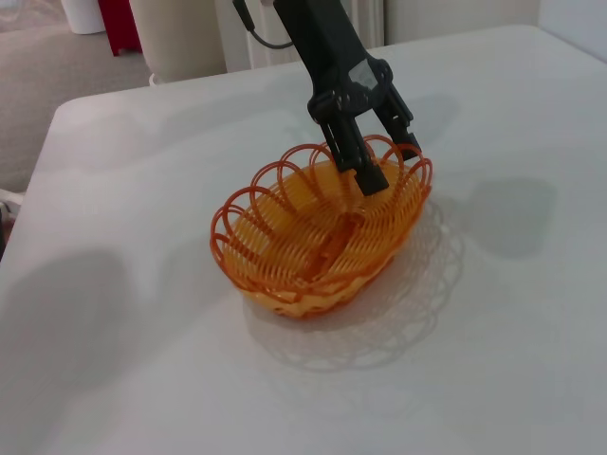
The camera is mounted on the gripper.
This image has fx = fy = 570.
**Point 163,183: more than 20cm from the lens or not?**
yes

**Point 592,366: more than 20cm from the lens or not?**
yes

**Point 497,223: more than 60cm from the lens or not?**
no

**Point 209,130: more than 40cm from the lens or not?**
yes

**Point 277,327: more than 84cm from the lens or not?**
no

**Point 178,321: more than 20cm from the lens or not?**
yes

